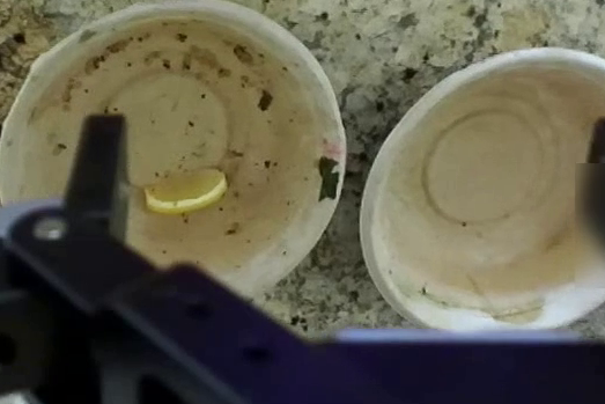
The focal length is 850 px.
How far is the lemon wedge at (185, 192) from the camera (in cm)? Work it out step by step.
Real size: about 5.4 cm
Edges: (146, 201), (226, 184)
Size in the image = sqrt((226 - 146)^2 + (201 - 184)^2) = 82 px
Depth = focal length * real size / size in the image = 850 * 5.4 / 82 = 56.0 cm
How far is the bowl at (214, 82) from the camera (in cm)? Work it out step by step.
Real size: about 19.8 cm
Edges: (32, 67), (337, 191)
Size in the image = sqrt((337 - 32)^2 + (191 - 67)^2) = 329 px
Depth = focal length * real size / size in the image = 850 * 19.8 / 329 = 51.2 cm
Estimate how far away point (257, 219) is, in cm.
56.2
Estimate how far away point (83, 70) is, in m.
0.519
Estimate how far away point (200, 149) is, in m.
0.561
